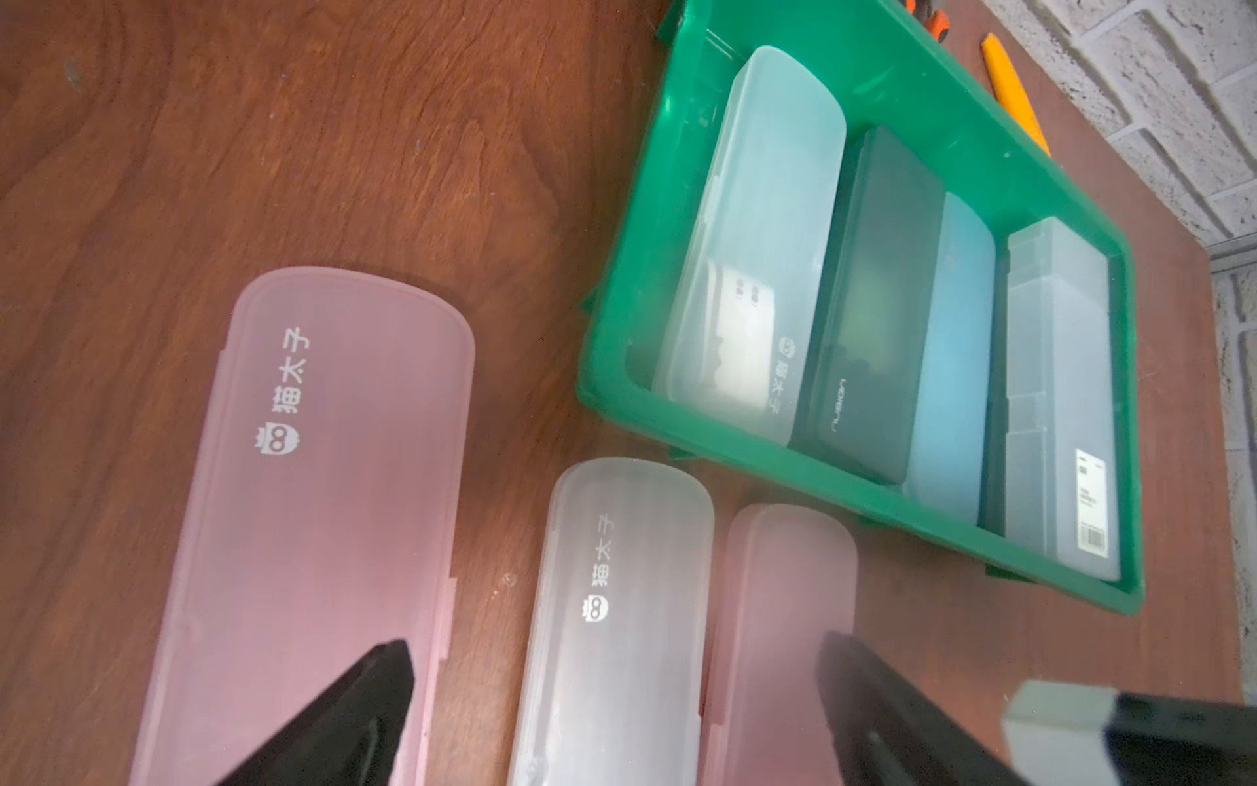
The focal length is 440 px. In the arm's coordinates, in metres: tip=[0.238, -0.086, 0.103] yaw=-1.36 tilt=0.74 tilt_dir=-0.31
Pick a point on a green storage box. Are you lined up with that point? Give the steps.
Green storage box: at (897, 83)
Going straight down, the gripper lands at: (524, 572)
Gap right in the picture ≈ 0.196 m
Gap up in the picture ≈ 0.245 m
Picture right, in the arm's axes = (cos(yaw), sin(yaw)) = (cos(-1.36), sin(-1.36)) = (0.209, -0.978)
Picture up, in the arm's axes = (-sin(yaw), cos(yaw)) = (0.978, 0.209)
Move = gap right × picture right + gap up × picture up = 0.196 × (0.209, -0.978) + 0.245 × (0.978, 0.209) = (0.281, -0.140) m
Target = tip + move = (0.238, -0.086) + (0.281, -0.140) = (0.519, -0.226) m
Length of the move = √(0.281² + (-0.140)²) = 0.314 m
Lined up (within 0.02 m)? 0.314 ≥ 0.02, so no
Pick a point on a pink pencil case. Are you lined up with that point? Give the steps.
Pink pencil case: at (311, 563)
Going straight down, the gripper lands at: (524, 572)
Gap right in the picture ≈ -0.070 m
Gap up in the picture ≈ 0.011 m
Picture right, in the arm's axes = (cos(yaw), sin(yaw)) = (cos(-1.36), sin(-1.36)) = (0.209, -0.978)
Picture up, in the arm's axes = (-sin(yaw), cos(yaw)) = (0.978, 0.209)
Move = gap right × picture right + gap up × picture up = -0.070 × (0.209, -0.978) + 0.011 × (0.978, 0.209) = (-0.004, 0.071) m
Target = tip + move = (0.238, -0.086) + (-0.004, 0.071) = (0.234, -0.015) m
Length of the move = √((-0.004)² + 0.071²) = 0.071 m
Lined up (within 0.02 m)? 0.071 ≥ 0.02, so no
